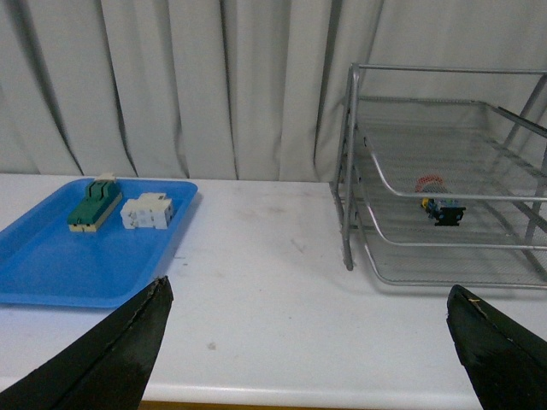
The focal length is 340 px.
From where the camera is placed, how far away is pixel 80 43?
59.5cm

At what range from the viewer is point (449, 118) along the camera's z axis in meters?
0.648

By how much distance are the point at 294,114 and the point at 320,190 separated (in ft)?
0.555

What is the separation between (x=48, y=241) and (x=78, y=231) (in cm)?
4.6

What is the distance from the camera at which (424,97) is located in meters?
0.632

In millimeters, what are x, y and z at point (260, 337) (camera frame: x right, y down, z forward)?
(-15, 150, 398)

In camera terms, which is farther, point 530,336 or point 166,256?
point 166,256

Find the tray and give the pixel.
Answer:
(61, 261)

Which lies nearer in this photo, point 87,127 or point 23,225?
point 23,225

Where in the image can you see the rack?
[444,178]

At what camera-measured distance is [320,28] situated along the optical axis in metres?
0.557

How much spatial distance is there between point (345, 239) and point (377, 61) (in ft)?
1.095

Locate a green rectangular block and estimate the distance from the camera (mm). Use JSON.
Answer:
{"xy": [95, 205], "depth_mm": 596}

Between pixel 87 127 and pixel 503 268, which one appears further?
pixel 87 127

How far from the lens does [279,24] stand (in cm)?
57.7

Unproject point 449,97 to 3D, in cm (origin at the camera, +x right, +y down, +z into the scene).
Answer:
(32.8, -20.8, 62.8)

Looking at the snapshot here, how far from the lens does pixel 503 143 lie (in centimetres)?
64.1

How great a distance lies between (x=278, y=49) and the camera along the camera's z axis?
0.601 m

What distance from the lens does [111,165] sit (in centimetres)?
72.6

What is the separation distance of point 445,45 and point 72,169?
77.3cm
